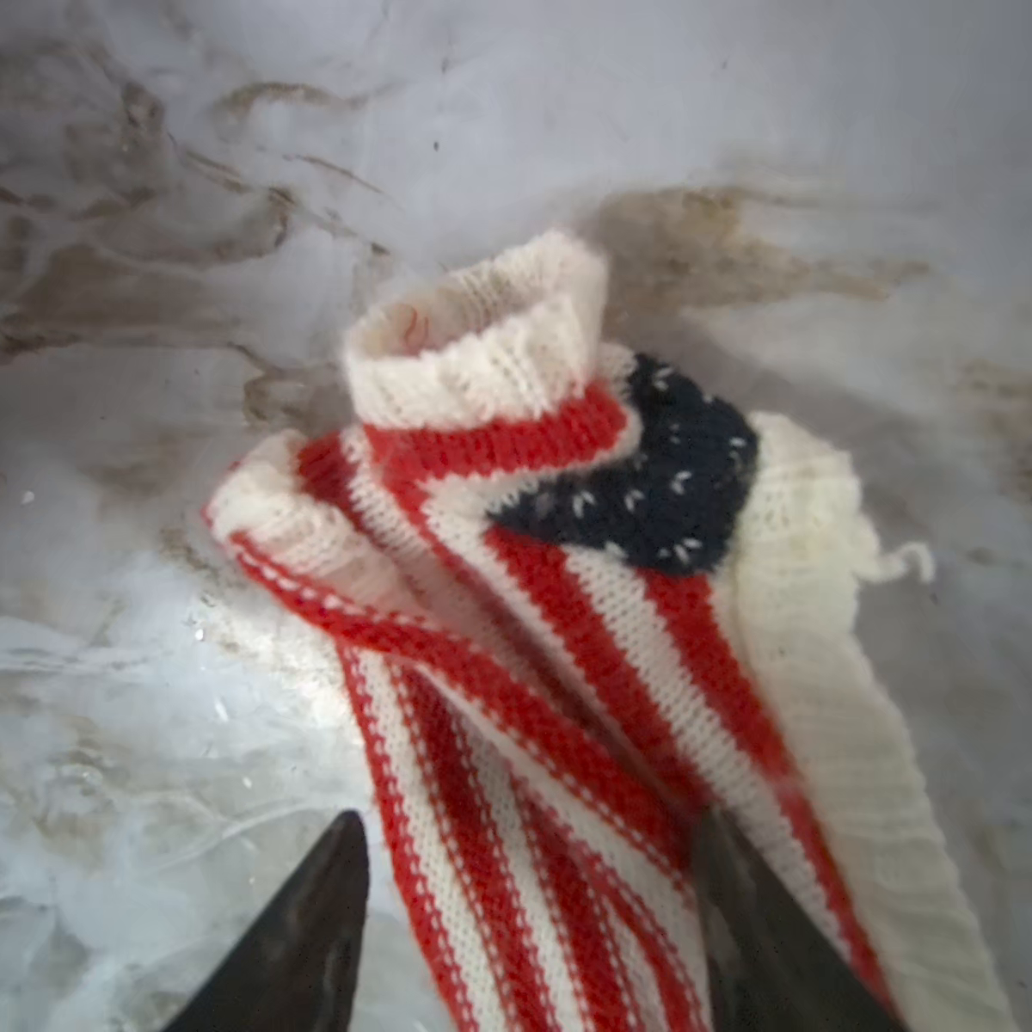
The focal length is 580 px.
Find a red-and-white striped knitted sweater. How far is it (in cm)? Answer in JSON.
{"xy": [574, 556], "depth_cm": 8.6}
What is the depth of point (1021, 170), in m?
0.095
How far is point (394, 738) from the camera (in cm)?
10.2
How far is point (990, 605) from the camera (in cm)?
9.9
